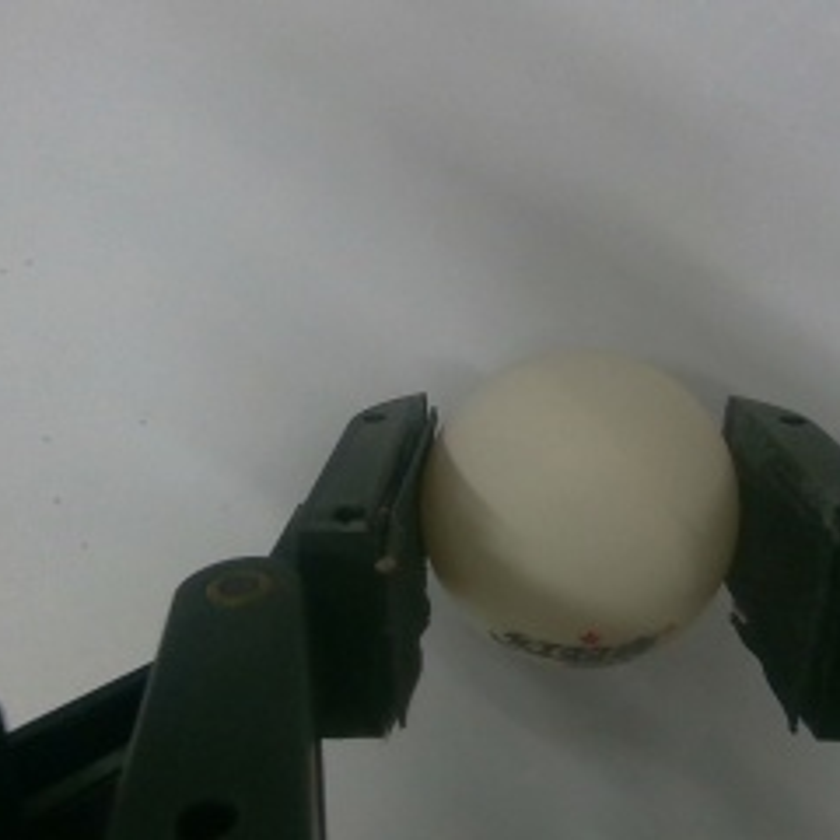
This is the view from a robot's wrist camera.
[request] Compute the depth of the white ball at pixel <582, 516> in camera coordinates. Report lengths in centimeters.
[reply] around 7.5 cm
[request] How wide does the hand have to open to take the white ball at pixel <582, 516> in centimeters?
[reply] around 3.4 cm
